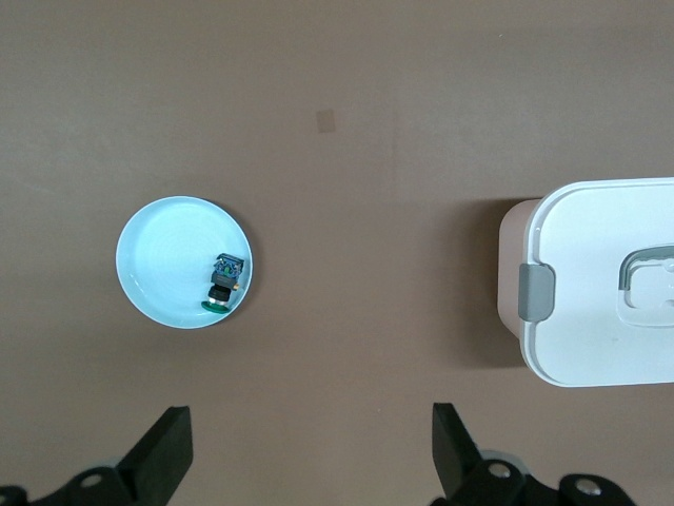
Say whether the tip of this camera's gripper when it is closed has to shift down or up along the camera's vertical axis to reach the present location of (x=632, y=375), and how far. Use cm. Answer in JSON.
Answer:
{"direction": "down", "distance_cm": 7.4}

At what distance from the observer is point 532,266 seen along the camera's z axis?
440 mm

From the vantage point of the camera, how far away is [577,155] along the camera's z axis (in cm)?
57.8

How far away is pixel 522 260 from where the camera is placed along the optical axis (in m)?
0.454

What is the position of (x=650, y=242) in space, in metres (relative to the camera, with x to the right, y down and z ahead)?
(0.338, -0.016, 0.441)

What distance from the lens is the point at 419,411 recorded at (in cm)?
63.0

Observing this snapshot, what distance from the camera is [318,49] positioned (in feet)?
1.776

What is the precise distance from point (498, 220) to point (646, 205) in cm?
18.3

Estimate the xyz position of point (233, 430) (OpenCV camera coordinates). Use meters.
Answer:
(-0.164, 0.264, 0.621)

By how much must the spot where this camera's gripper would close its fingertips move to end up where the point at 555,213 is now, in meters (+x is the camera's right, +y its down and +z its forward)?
(0.239, -0.109, 0.267)

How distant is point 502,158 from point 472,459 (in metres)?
0.537

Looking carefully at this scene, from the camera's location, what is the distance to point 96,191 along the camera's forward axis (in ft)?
1.828

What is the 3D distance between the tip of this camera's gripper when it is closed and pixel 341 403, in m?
0.485

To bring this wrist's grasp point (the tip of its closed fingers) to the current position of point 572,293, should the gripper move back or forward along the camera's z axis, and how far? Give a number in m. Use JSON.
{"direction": "forward", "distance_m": 0.281}

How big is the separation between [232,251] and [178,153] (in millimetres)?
151

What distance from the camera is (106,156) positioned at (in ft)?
1.807

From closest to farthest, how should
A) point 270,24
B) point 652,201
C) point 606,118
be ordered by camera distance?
point 652,201
point 270,24
point 606,118

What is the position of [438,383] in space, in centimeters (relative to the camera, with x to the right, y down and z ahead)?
(15.1, 19.2, 62.4)

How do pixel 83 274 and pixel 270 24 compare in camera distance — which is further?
pixel 83 274

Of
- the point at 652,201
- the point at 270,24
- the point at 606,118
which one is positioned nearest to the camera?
the point at 652,201

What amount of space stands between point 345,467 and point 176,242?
0.430 meters

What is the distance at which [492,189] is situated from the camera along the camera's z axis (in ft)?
1.905

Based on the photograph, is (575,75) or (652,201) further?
(575,75)

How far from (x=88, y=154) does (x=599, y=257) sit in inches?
25.54

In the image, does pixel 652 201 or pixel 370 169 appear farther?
pixel 370 169

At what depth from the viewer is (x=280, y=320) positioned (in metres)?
0.597

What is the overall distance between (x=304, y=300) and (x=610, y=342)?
0.384 m
